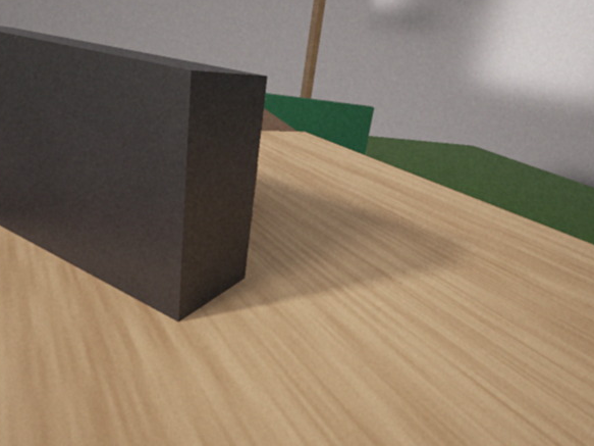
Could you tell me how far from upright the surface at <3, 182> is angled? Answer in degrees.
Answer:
0
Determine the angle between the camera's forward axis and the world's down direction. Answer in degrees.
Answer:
67
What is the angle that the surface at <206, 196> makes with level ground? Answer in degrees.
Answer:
90
